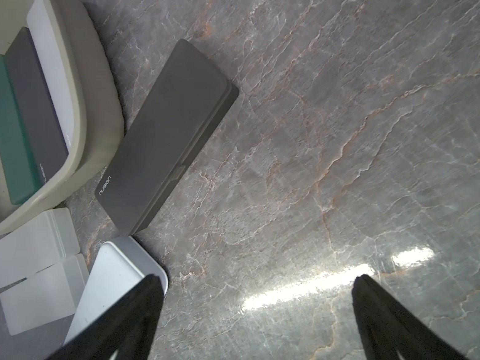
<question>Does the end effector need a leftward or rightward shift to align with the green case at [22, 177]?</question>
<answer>My answer: left.</answer>
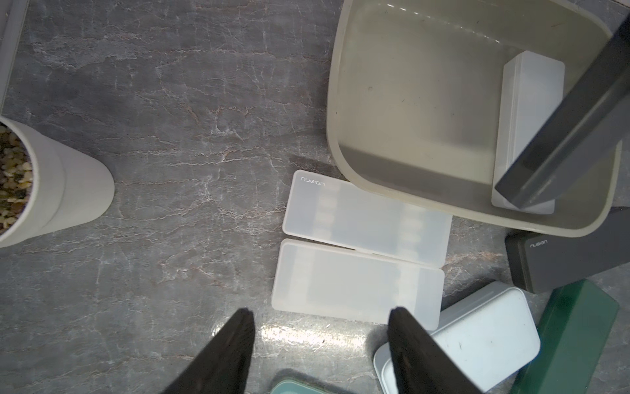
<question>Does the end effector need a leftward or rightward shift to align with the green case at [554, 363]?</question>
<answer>My answer: right.</answer>
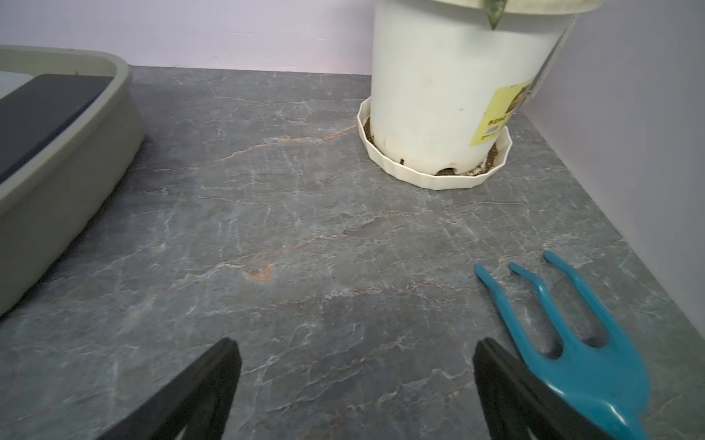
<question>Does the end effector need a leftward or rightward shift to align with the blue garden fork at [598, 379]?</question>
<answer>My answer: right.</answer>
